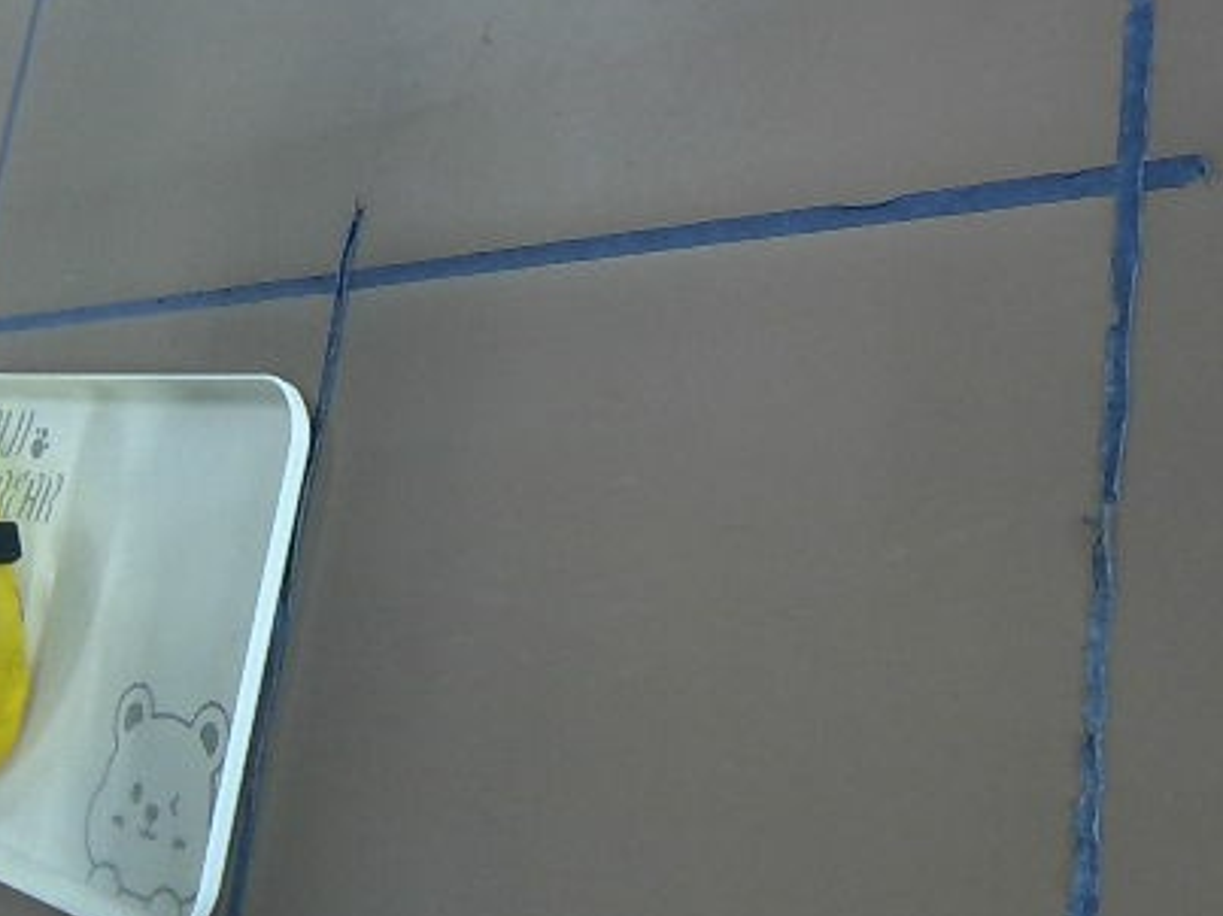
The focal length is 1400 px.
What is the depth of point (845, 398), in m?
0.487
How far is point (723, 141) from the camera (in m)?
0.549
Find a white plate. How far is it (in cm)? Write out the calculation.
Pixel: (153, 492)
Opposite edges: (23, 890), (129, 376)
Size in the image = √((129 - 23)² + (890 - 376)²) = 525 px
Real size ≈ 27.0 cm
Depth = focal length · real size / size in the image = 1400 · 27.0 / 525 = 72.0 cm
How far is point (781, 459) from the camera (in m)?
0.497
